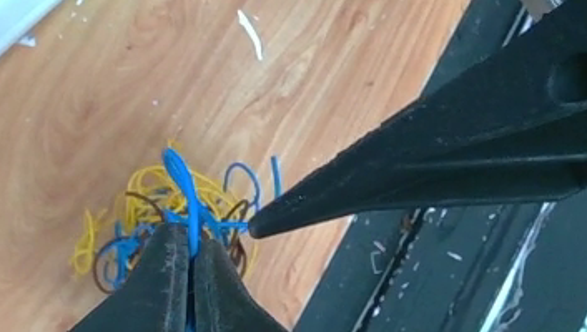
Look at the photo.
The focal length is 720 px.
Looking at the point at [132, 125] and the point at [501, 191], the one further back is the point at [132, 125].
The photo places the point at [72, 70] at a depth of 42.0 cm.
The point at [419, 259] has a depth from the camera of 45.4 cm.
From where the picture was taken, the point at [253, 35] is about 44.6 cm away.
